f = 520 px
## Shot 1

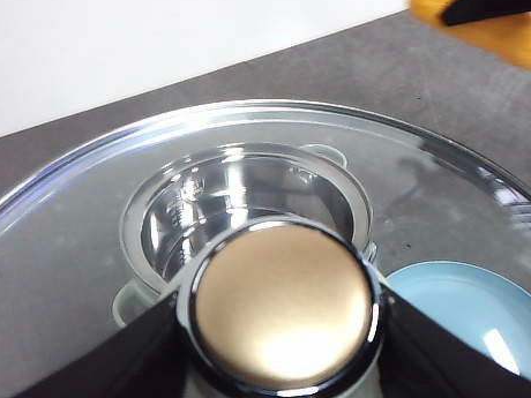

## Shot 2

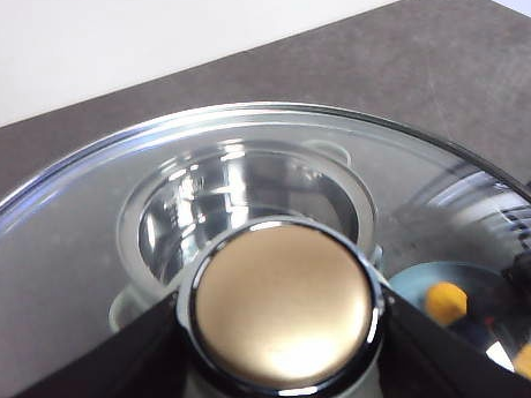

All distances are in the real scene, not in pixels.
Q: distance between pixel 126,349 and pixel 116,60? 83.6 cm.
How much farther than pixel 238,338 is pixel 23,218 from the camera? 8.7 cm.
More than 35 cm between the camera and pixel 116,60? Yep.
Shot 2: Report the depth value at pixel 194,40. 91.5 cm.
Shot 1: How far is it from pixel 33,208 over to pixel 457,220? 57.3 cm.
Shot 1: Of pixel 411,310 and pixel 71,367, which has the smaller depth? Pixel 71,367.
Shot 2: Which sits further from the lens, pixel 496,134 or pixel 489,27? Pixel 489,27.
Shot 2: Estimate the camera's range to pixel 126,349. 9.7 cm.
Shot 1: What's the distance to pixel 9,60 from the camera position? 78.2 cm.
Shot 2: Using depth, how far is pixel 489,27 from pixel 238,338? 107.0 cm.
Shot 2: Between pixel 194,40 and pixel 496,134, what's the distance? 52.1 cm.
